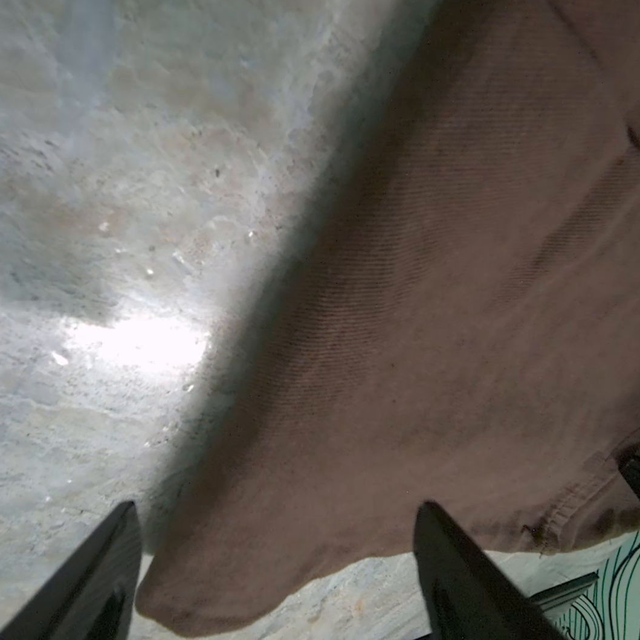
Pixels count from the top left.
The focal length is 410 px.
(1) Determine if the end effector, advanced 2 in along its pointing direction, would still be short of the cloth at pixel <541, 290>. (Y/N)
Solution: Y.
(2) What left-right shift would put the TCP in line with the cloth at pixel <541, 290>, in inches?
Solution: 4.0 to the right
